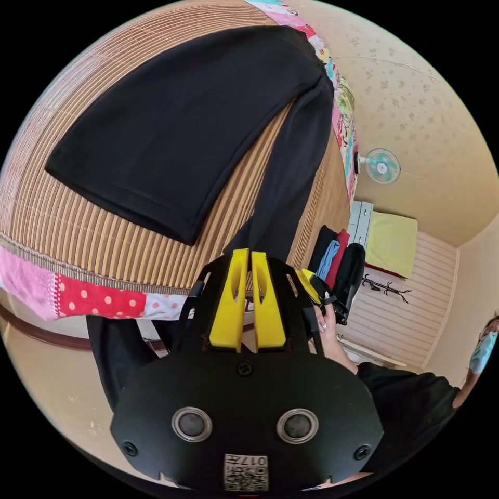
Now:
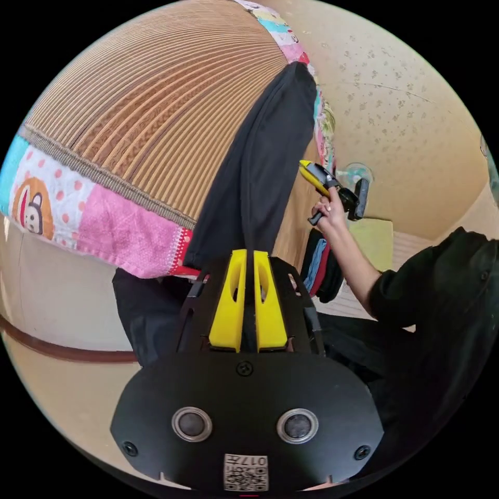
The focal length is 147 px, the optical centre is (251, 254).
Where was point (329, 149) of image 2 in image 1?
[349, 130]
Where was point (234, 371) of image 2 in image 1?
on the gripper
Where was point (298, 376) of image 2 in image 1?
on the gripper
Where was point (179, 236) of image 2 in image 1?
[57, 286]
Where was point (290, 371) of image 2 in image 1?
on the gripper
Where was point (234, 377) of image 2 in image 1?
on the gripper
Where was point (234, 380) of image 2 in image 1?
on the gripper
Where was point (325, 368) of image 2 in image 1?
on the gripper
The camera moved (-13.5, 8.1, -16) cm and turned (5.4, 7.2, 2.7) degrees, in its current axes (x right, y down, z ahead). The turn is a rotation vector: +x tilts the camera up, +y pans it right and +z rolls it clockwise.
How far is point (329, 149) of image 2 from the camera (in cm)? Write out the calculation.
Same point in image 1: (349, 130)
Lens distortion: too large to triangulate
Estimated depth ~ 112.2 cm
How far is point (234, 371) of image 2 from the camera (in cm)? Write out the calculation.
Same point in image 1: it moves with the camera, so can't triangulate
Estimated depth ~ 4.5 cm
